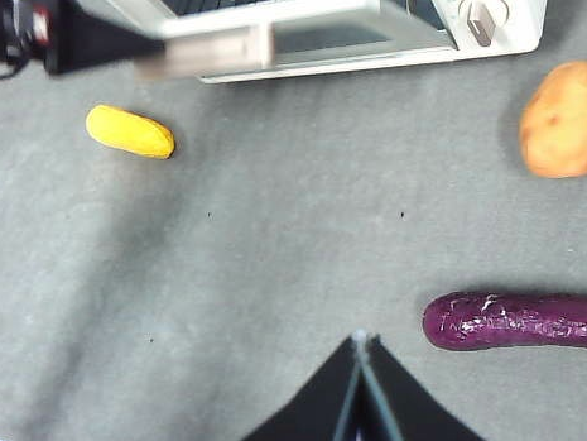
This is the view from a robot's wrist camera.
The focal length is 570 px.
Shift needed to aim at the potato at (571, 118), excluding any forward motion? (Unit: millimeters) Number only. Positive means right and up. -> [+143, +8]
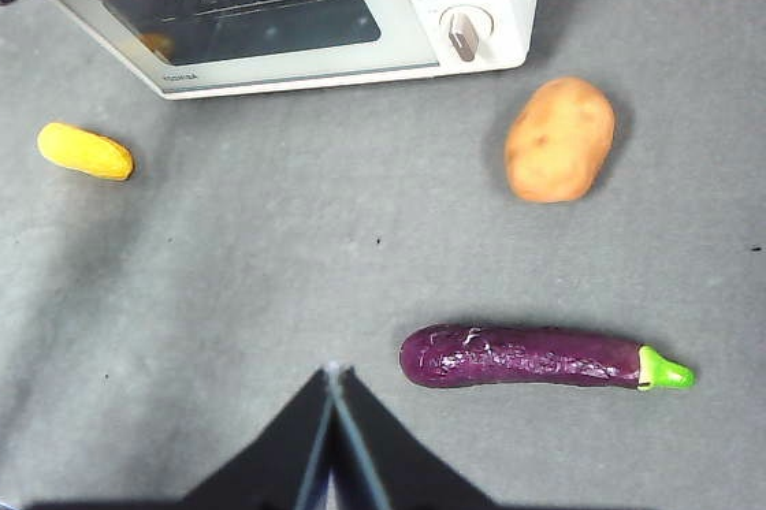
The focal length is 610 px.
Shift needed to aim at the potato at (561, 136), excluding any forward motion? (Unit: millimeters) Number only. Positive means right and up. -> [+144, +5]
